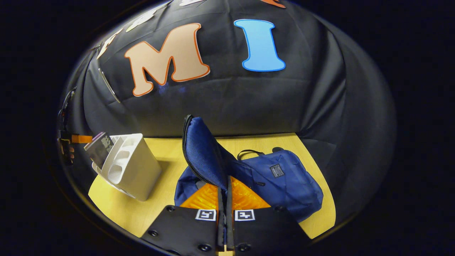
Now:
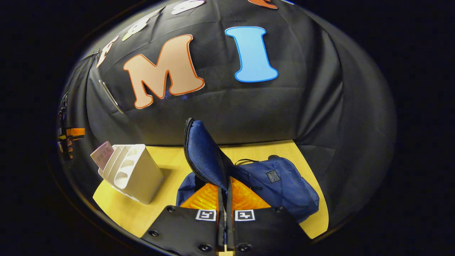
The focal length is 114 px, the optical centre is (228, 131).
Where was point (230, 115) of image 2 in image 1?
[234, 104]
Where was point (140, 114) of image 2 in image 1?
[139, 102]
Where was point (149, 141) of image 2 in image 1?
[146, 132]
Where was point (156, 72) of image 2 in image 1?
[159, 58]
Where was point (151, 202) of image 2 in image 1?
[148, 198]
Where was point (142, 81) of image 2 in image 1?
[143, 68]
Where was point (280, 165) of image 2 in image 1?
[284, 158]
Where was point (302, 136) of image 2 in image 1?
[305, 130]
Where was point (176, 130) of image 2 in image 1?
[176, 120]
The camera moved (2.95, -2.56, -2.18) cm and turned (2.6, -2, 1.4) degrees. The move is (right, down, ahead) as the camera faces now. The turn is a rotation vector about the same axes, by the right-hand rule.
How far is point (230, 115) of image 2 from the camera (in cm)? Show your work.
Match in image 1: (234, 104)
Lens distortion: small
Corrected for the turn = (234, 104) rotated by (-2.6, 2, -1.4) degrees = (237, 109)
Shift in x = 237 - 230 = 7 px, too small to triangulate
Depth ≈ 45.5 cm
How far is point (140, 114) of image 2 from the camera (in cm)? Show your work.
Match in image 1: (139, 102)
Lens distortion: too large to triangulate
Depth ≈ 46.7 cm
